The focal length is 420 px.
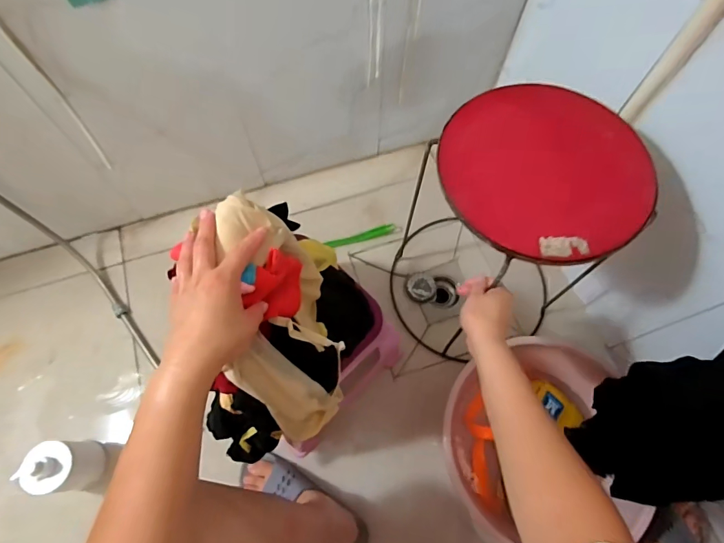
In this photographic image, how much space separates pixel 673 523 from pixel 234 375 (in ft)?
2.771

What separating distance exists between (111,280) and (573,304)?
3.548 feet

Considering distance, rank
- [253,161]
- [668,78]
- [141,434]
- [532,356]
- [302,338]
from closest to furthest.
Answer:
[141,434]
[302,338]
[668,78]
[532,356]
[253,161]

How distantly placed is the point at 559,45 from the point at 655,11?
0.188 metres

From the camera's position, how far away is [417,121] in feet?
3.427

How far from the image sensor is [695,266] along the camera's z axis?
674mm

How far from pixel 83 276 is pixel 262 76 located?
0.621 metres

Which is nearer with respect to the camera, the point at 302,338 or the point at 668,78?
the point at 302,338

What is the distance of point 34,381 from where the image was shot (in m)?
0.874

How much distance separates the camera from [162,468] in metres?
0.319

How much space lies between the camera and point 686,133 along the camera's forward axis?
2.031 feet

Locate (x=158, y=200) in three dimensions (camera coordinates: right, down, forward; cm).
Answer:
(-49.3, -17.1, 100.4)

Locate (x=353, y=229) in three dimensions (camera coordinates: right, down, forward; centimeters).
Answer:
(-2.1, -10.1, 100.2)

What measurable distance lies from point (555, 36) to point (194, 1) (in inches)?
24.73

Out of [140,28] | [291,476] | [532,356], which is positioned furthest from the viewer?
[532,356]

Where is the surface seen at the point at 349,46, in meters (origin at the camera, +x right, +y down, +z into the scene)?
(-0.024, -0.432, 0.798)

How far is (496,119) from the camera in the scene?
57.8cm

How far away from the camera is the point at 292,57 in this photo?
31.13 inches

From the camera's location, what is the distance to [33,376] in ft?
2.888

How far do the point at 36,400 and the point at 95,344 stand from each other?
150 mm

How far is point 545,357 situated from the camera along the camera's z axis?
870 millimetres

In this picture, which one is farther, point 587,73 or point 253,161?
point 253,161

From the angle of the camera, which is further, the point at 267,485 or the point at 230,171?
the point at 230,171
